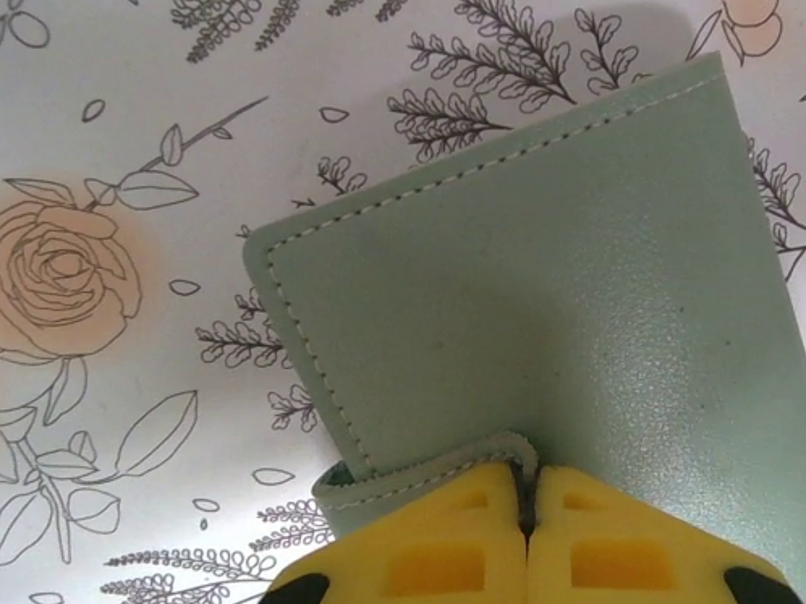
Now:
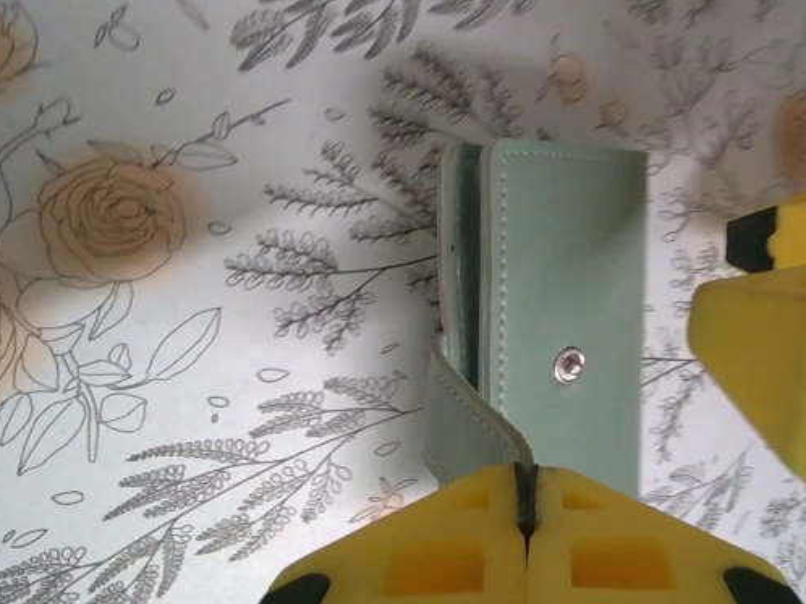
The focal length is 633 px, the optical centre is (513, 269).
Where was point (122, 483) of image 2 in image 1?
[103, 589]
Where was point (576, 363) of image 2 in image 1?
hidden
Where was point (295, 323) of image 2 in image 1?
[298, 412]
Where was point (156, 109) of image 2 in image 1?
[83, 128]
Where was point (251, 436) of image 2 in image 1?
[252, 549]
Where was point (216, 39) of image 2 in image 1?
[151, 18]
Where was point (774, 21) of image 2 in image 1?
out of view
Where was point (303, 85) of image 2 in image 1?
[283, 73]
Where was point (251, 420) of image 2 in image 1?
[250, 529]
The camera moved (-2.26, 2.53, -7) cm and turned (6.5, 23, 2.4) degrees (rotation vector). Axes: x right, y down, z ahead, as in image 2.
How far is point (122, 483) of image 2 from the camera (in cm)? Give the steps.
Same point in image 1: (103, 589)
Lens distortion: small
Without the rotation = (103, 589) rotated by (-6.5, -23, -2.4) degrees = (-476, 926)
Parallax in x = -476 − 122 = -598 px
Pixels from centre = -476 − 513 = -989 px
Depth = (focal length × move right − pixels from centre × move ahead) ÷ parallax = (633 × (-2.26) − (-989) × (-7)) ÷ (-598) = (-1430.58 − 6923) ÷ (-598) = -8353.58 ÷ (-598) = 14.0 cm
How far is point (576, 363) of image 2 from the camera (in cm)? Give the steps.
Same point in image 1: hidden, so can't triangulate
Depth ≈ 15.7 cm
